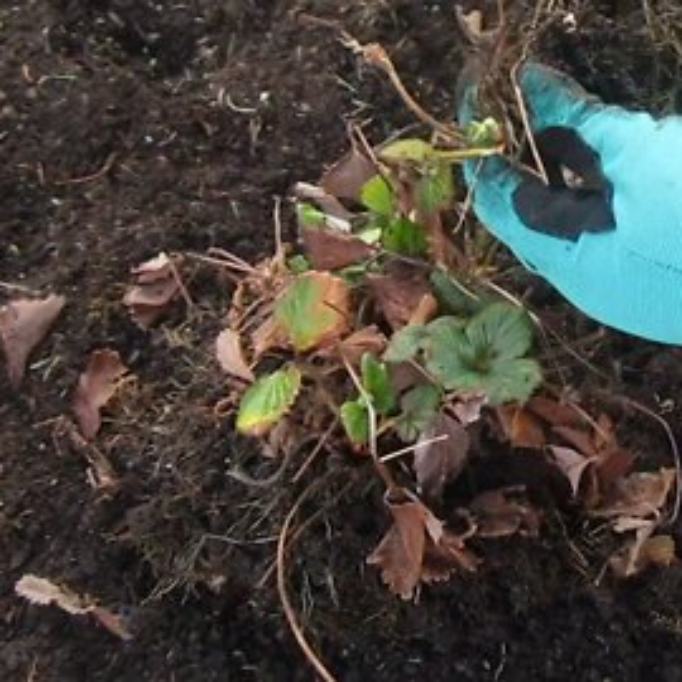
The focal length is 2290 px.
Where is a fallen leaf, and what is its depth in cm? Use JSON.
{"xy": [69, 602], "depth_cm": 116.5}
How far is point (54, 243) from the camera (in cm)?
128.1
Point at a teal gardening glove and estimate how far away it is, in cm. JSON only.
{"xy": [652, 218], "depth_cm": 101.6}
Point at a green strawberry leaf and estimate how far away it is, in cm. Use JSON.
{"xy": [486, 354], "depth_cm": 106.3}
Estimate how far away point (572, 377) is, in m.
1.171
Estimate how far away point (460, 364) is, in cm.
105.8
